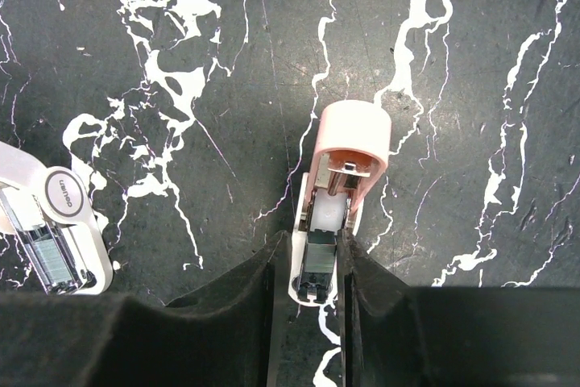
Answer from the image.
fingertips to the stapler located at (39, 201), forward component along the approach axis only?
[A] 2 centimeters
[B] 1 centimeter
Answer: B
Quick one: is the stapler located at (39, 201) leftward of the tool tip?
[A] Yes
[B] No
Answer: A
